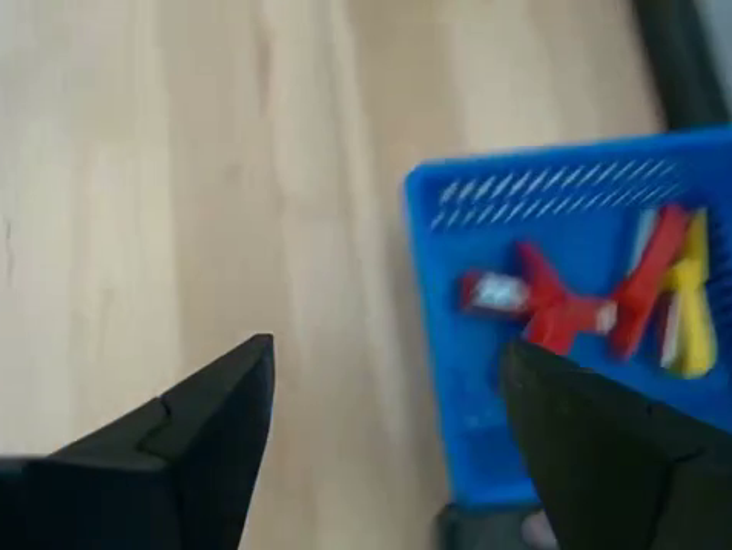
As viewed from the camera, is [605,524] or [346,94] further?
[346,94]

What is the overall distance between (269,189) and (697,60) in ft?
0.680

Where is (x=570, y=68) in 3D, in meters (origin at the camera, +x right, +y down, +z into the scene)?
(0.102, -0.103, 0.251)

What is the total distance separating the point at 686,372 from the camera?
0.218m

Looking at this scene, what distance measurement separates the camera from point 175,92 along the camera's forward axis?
23.4cm

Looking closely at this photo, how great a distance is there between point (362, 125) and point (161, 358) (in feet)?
0.463

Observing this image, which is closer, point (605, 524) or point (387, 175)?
point (605, 524)

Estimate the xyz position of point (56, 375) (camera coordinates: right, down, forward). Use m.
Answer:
(-0.133, 0.043, 0.207)

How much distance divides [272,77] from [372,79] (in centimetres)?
4.9

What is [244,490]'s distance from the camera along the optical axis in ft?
0.280

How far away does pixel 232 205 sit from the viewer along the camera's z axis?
226mm

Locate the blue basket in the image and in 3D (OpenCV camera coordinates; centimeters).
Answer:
(623, 289), at (11.3, 0.6, 22.2)

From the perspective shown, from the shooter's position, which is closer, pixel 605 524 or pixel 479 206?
pixel 605 524

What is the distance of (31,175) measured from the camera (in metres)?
0.222

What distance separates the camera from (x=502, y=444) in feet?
0.653

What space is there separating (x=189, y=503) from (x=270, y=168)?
188 mm

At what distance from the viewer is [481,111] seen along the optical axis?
0.801ft

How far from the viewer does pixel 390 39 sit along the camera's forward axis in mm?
248
